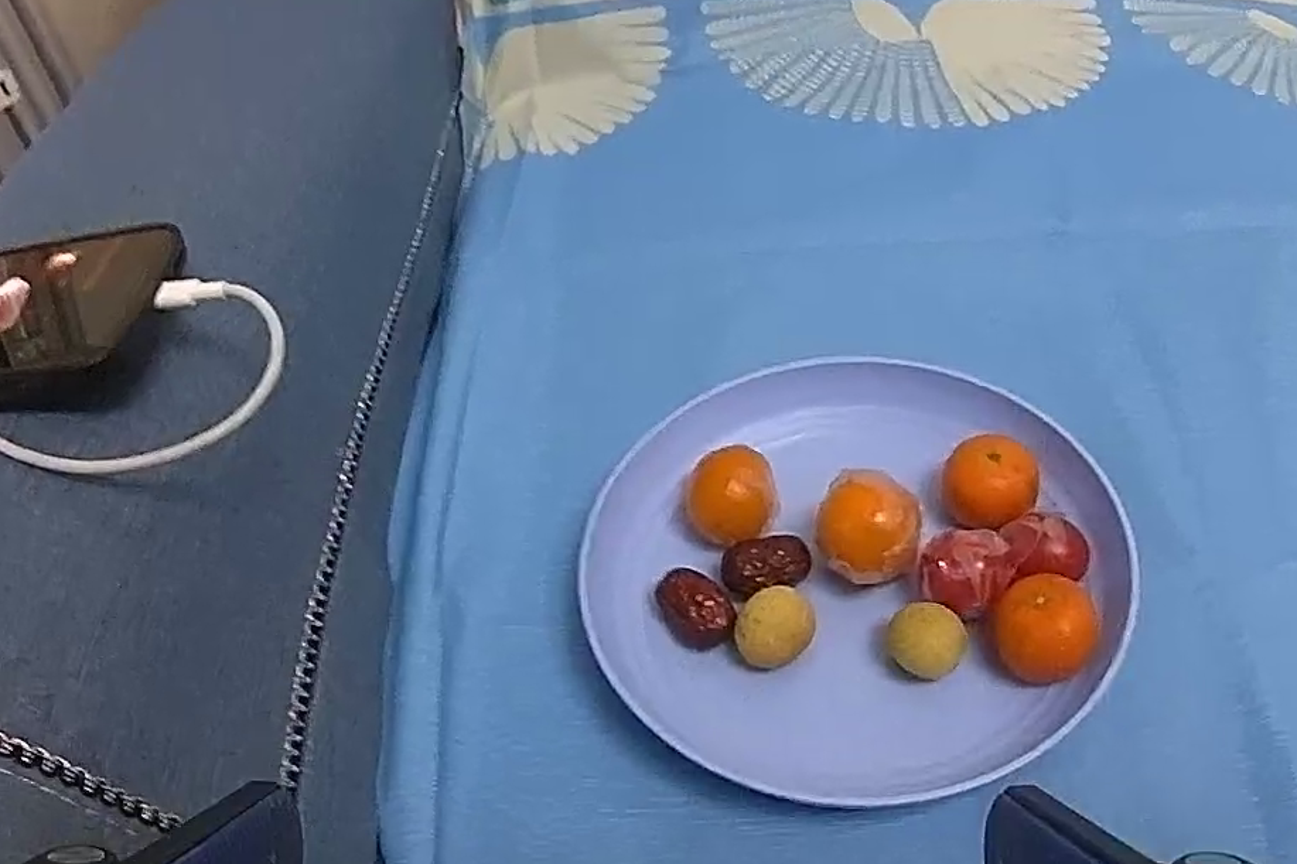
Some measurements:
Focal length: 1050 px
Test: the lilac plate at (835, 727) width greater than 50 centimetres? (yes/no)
no
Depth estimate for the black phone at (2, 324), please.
Maybe 29.2 centimetres.
